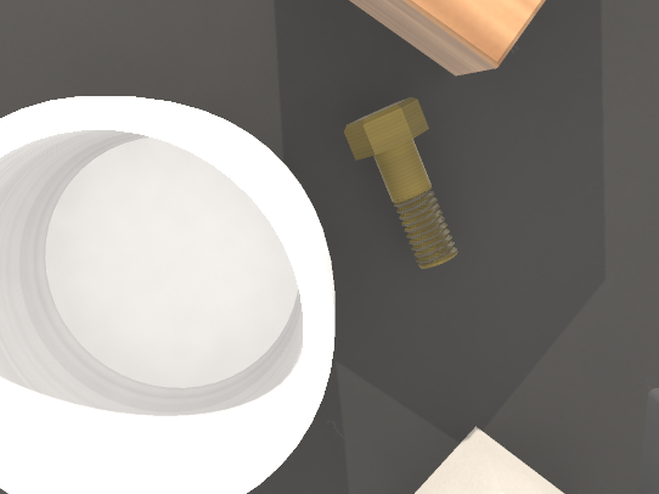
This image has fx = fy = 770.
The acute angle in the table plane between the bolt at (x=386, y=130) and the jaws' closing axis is 68°.
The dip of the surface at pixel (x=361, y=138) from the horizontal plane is 59°.
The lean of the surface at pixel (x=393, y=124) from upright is 90°.
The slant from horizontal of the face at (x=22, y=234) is 83°.
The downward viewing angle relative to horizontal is 79°.
